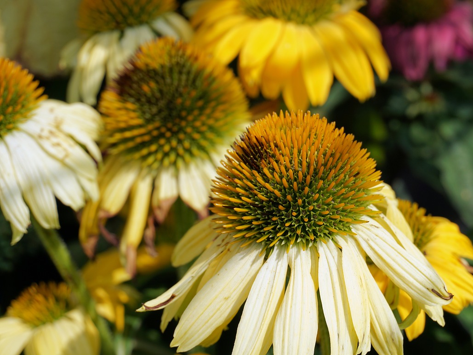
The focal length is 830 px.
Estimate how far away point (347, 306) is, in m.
0.163
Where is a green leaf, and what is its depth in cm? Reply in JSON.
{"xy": [465, 174], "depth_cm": 30.0}
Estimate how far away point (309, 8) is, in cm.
24.4
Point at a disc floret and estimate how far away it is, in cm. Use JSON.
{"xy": [294, 182], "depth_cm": 17.1}
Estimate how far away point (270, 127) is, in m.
0.175
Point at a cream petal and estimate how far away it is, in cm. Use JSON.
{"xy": [336, 314], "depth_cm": 16.3}
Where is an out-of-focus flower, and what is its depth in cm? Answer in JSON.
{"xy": [162, 138], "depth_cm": 22.0}
